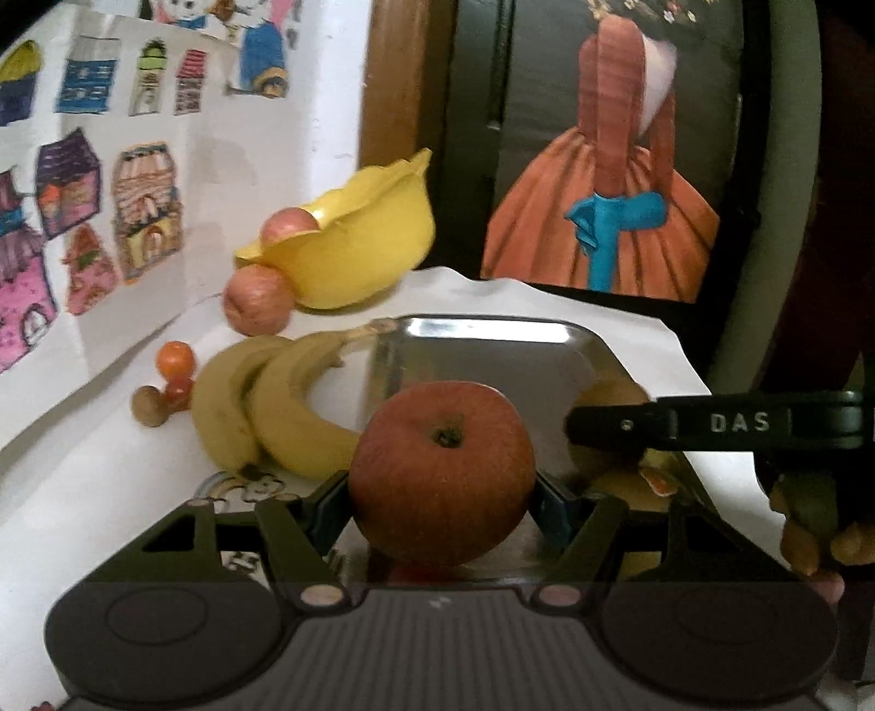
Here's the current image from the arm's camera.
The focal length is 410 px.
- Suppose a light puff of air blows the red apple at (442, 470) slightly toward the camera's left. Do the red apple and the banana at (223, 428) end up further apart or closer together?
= closer together
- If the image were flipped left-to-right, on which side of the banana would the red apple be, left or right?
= left
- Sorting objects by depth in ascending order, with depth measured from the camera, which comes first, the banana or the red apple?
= the red apple
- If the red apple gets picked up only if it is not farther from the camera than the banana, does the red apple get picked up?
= yes
